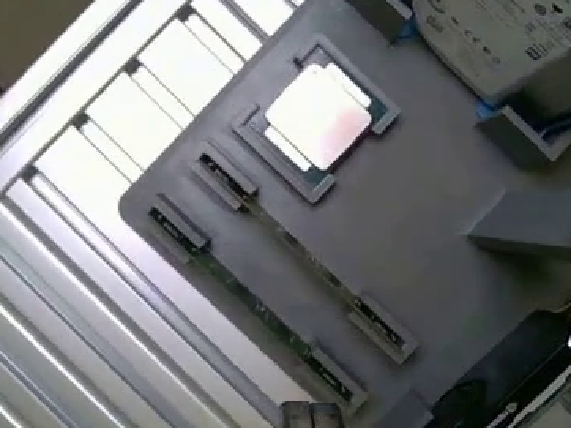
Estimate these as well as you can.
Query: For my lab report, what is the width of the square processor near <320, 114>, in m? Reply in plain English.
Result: Edge to edge, the square processor near <320, 114> spans 0.048 meters.
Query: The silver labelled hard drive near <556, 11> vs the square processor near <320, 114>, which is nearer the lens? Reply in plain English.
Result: Looking at the silver labelled hard drive near <556, 11> and the square processor near <320, 114>, the camera sits closer to the silver labelled hard drive.
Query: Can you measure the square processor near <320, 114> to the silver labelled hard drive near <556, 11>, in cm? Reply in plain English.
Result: The vector from the square processor near <320, 114> to the silver labelled hard drive near <556, 11> has a length of 11.8 centimeters.
